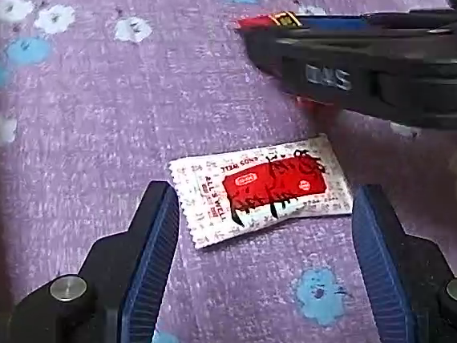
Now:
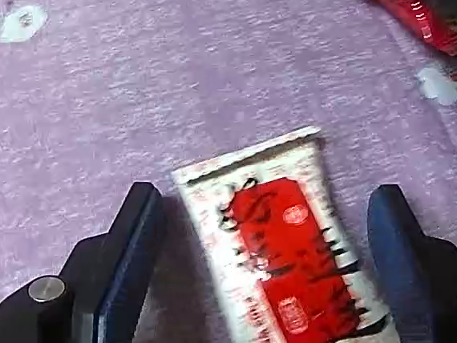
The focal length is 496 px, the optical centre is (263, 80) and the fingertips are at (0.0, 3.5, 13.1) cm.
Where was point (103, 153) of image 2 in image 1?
[204, 128]
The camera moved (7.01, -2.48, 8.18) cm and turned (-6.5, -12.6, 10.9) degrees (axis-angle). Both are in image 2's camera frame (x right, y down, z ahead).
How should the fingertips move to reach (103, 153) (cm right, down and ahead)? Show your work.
Match in image 1: (204, 128)
Lens distortion: small
Without the rotation = (204, 128) rotated by (6.5, 12.6, -10.9) degrees = (318, 72)
Parallax in x = 318 - 103 = 215 px
Pixels from centre = 318 - 263 = 55 px
Depth = (focal length * move right - pixels from centre * move ahead) / parallax = (496 * 7.01 - 55 * 8.18) / 215 = (3476.96 - 449.9) / 215 = 3027.06 / 215 = 14.1 cm
Right of the camera: about -4.8 cm
Down from the camera: about 2.2 cm
From the fingertips = (right, down, depth) - fingertips = (-4.8, 2.2, 14.1) - (0.0, 3.5, 13.1) = (-4.8, -1.3, 1.0) cm
Between the fingers? maybe
